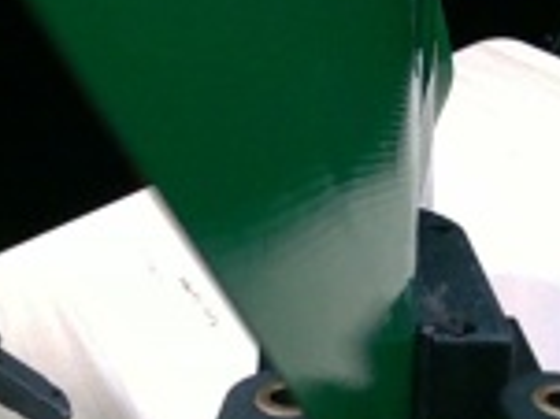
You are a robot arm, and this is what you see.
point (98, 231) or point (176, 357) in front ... point (176, 357)
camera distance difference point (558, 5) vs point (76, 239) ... 91 centimetres
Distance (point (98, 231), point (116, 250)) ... 3 centimetres
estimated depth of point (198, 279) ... 47 centimetres
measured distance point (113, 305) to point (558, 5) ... 121 centimetres
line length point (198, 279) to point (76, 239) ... 10 centimetres
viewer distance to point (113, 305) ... 47 centimetres
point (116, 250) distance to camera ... 51 centimetres
